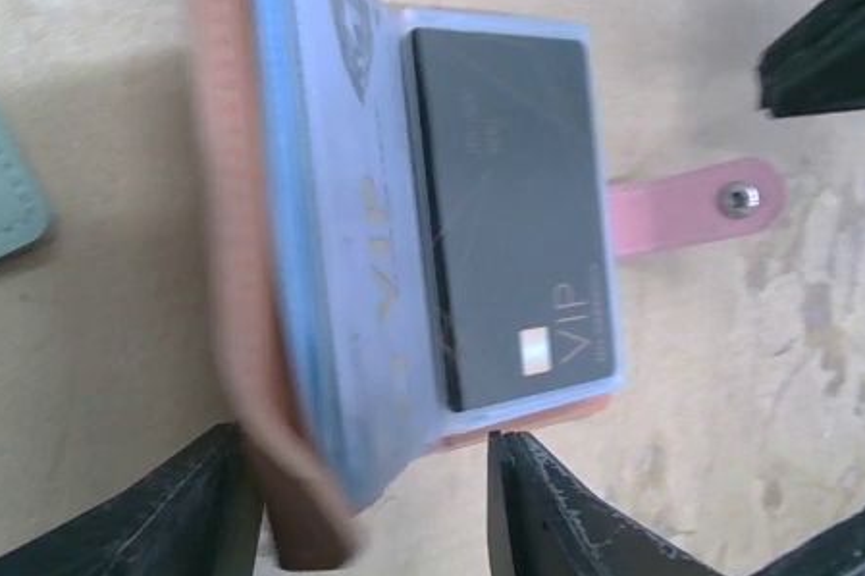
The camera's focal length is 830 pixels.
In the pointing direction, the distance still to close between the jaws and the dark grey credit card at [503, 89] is 85mm.
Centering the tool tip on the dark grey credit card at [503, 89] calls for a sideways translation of 28mm right.
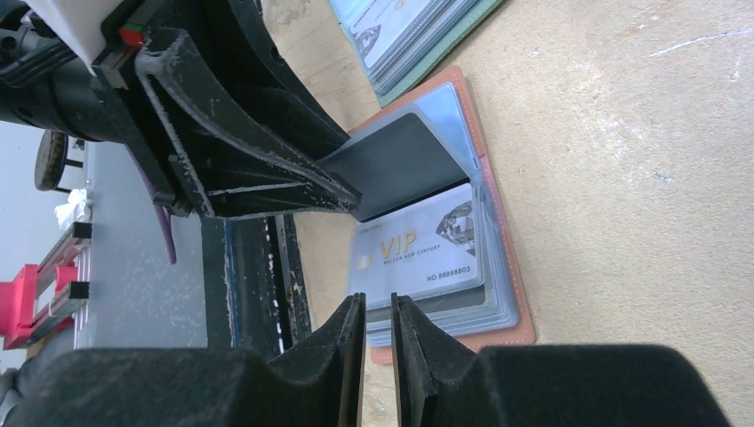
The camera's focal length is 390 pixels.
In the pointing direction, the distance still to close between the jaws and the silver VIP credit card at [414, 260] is 44mm.
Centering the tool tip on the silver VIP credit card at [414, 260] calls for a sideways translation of 19mm right.
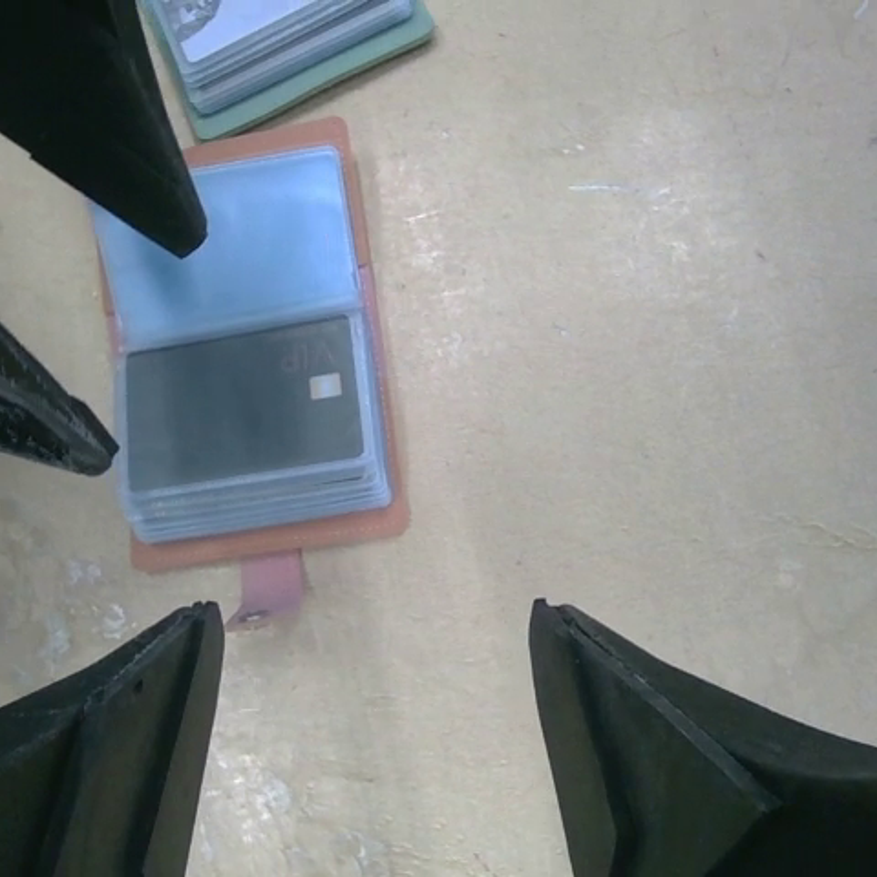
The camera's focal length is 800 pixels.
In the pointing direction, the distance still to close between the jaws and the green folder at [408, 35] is 250mm.
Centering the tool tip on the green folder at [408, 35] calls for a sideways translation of 11mm right.
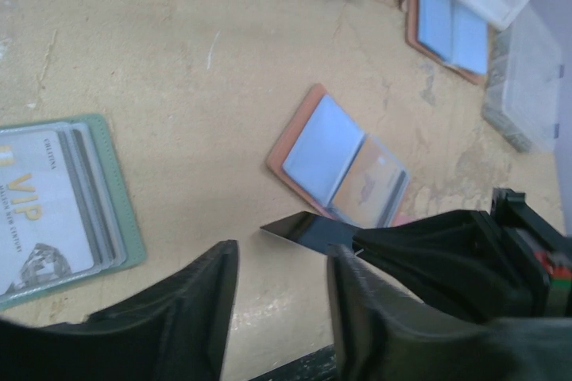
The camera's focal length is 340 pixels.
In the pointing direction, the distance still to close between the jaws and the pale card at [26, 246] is 25mm.
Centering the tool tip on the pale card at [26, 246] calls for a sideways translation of 146mm left.
